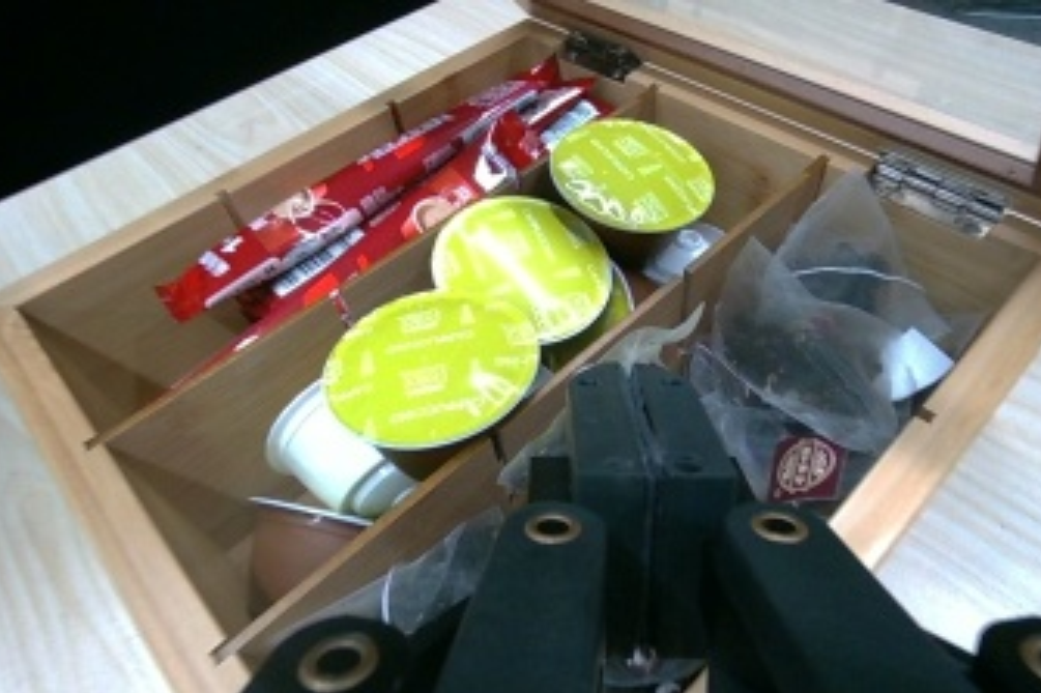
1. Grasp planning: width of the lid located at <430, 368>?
I'd put it at 5.2 centimeters.
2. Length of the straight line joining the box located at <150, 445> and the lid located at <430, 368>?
Approximately 7.8 centimeters.
